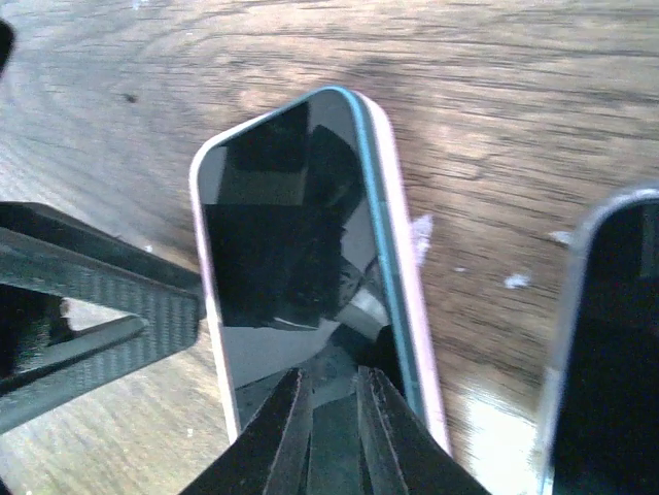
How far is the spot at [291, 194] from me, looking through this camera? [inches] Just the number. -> 4.6
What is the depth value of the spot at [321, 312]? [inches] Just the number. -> 4.4
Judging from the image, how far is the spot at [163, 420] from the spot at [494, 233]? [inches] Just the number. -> 6.5
